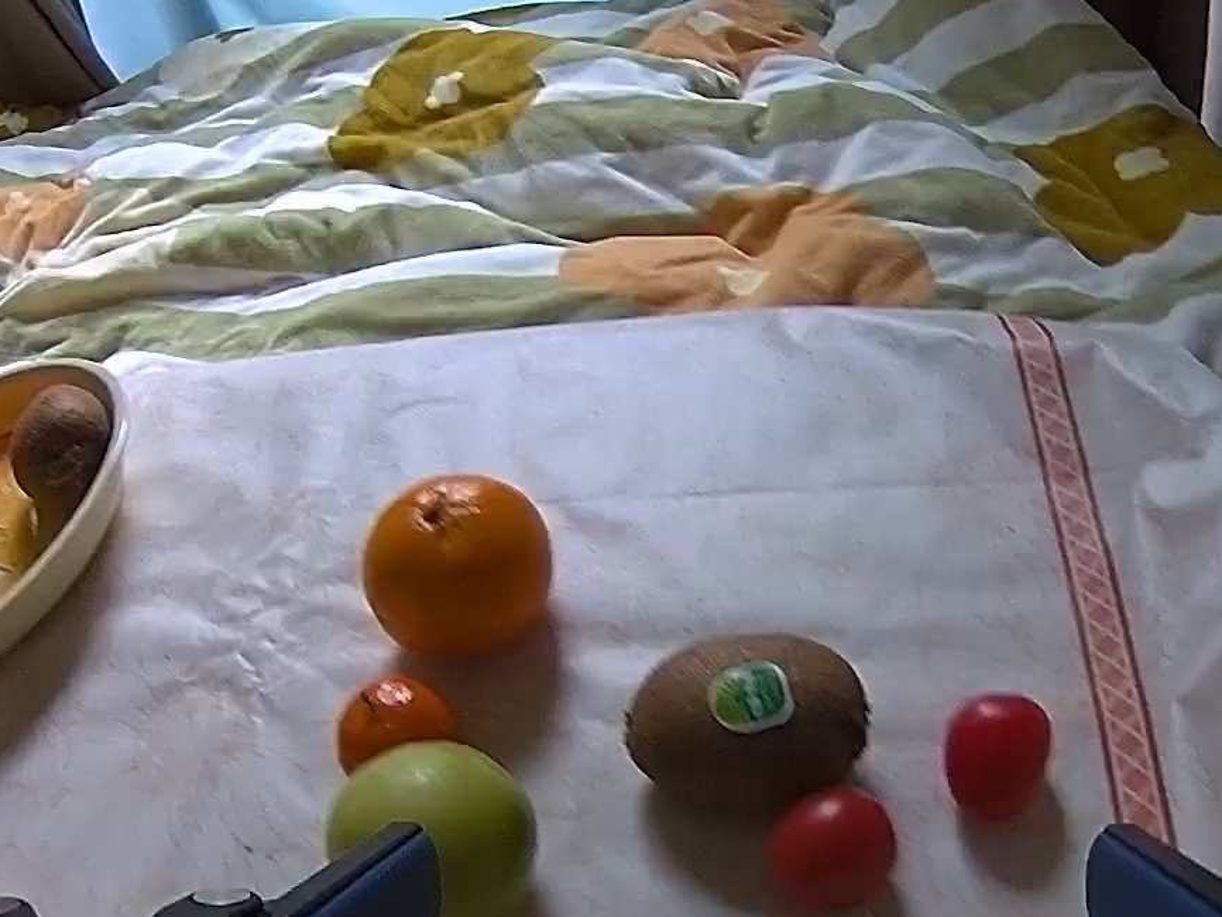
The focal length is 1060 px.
Q: What distance is the white cloth located at 837,478 from the camera at? Tell me briefly.
A: 37.7 centimetres from the camera.
Q: I'm curious how wide the kiwi located at 742,720 is. Tell me briefly.
A: Somewhere near 4.6 centimetres.
Q: What is the maximum extent of the kiwi located at 742,720? Answer in a sentence.
A: That's around 6.5 centimetres.
Q: What is the distance between the kiwi located at 742,720 and the white cloth located at 837,478, measured point to point? Answer in a sentence.
A: I get 13.4 centimetres.
